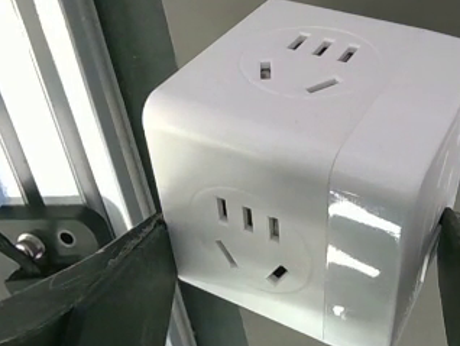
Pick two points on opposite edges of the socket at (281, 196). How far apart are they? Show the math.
True size ≈ 7.6 cm
Opposite edges: (241, 304), (351, 16)
Size in pixels = √((351 − 241)² + (304 − 16)²) = 308 px
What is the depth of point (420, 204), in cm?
10.8
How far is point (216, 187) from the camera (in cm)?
11.9
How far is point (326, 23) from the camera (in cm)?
14.1
